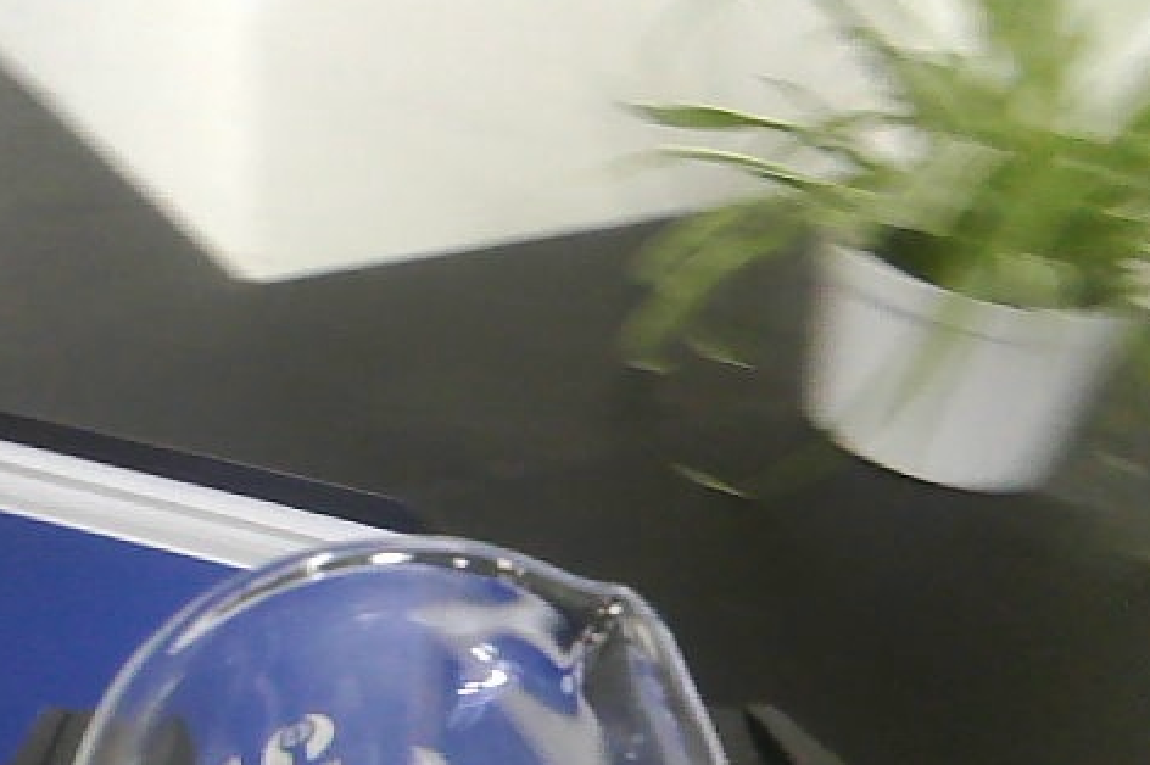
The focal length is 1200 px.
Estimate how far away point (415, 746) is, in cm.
13.0
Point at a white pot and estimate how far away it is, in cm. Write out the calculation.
Location: (968, 395)
Endpoints: (923, 479), (970, 300)
Apparent span = √((970 − 923)² + (479 − 300)²) = 185 px
Real span ≈ 11.0 cm
Distance = focal length × real span / apparent span = 1200 × 11.0 / 185 = 71.4 cm
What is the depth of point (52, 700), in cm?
86.6
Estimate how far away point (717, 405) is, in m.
0.781
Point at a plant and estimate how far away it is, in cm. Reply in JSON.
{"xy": [1022, 183], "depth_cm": 66.7}
